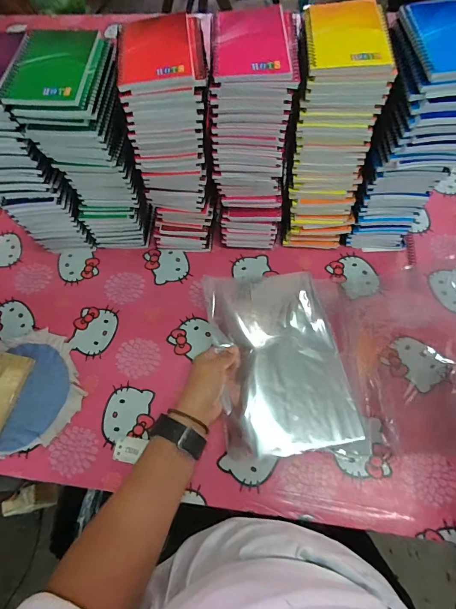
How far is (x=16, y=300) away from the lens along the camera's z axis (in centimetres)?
57.9

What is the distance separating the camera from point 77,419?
481 millimetres

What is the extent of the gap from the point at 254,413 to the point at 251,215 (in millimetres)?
298

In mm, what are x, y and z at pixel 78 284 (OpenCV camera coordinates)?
(-262, -36, 589)

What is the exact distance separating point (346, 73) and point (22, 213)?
479mm

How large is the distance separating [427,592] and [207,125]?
55.41 inches

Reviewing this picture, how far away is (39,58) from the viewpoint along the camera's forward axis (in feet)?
1.35

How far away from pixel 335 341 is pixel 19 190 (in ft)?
1.67

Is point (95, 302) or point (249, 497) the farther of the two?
point (95, 302)

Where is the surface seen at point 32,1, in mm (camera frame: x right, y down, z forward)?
(-798, -1236, 1367)

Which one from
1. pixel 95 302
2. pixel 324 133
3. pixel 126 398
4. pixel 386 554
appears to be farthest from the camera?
pixel 386 554

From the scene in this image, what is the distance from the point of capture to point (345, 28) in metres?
0.36

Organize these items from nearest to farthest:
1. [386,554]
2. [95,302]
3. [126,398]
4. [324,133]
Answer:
1. [324,133]
2. [126,398]
3. [95,302]
4. [386,554]

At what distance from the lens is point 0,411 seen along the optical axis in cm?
47.6

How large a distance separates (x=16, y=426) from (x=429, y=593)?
1276 millimetres

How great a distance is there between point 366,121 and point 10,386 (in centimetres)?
59.2

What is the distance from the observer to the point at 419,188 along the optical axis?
0.47 metres

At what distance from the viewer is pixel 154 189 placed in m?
0.50

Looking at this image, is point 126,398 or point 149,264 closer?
point 126,398

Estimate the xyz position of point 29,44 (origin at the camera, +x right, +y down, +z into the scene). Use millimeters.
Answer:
(-244, -319, 411)

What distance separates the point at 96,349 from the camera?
52.7 centimetres

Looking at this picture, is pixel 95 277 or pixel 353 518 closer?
pixel 353 518

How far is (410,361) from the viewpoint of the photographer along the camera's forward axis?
0.49 metres
